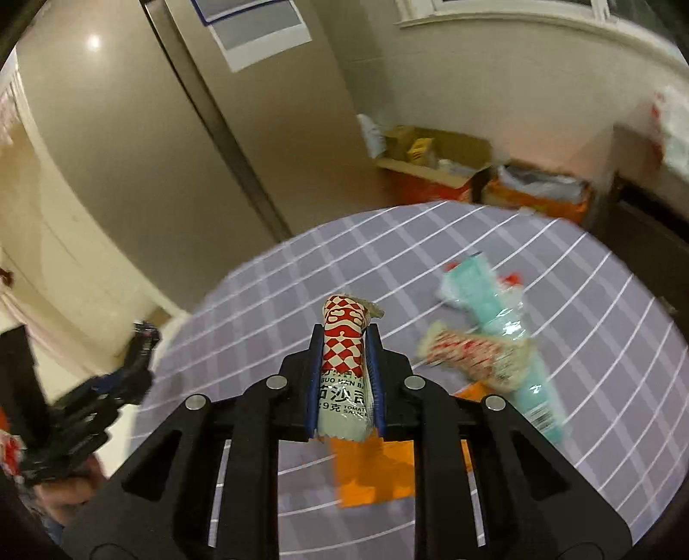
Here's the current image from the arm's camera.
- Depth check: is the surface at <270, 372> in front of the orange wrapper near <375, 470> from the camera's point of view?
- No
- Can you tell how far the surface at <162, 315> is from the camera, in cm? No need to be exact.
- Its depth is about 158 centimeters.
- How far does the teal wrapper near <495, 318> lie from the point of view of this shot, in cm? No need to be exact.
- That's 16 centimeters.
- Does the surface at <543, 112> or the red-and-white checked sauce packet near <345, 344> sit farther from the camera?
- The surface at <543, 112> is deeper.
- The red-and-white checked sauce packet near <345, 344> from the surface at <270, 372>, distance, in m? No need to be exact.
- About 0.13 meters.
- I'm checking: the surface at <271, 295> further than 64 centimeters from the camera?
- No
